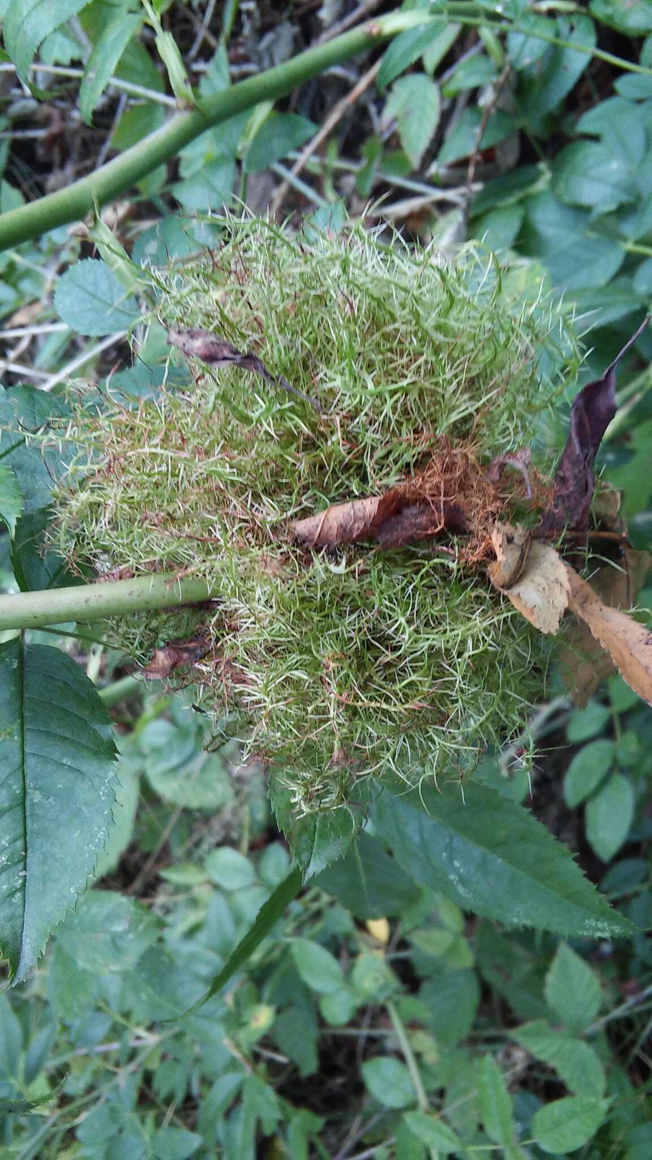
Could you tell me the width of the mossy rose gall (centimetres)? A rough figure will do.
6 cm.

which is deeper the green leaflet at (492, 860) or the dried yellow leaf at (531, 579)
The green leaflet.

please estimate depth for the withered purple leaf at (585, 449)
I need it in centimetres. A rough figure will do.
10 cm.

i need the depth for the mossy rose gall
I need it in centimetres. A rough figure will do.
10 cm.

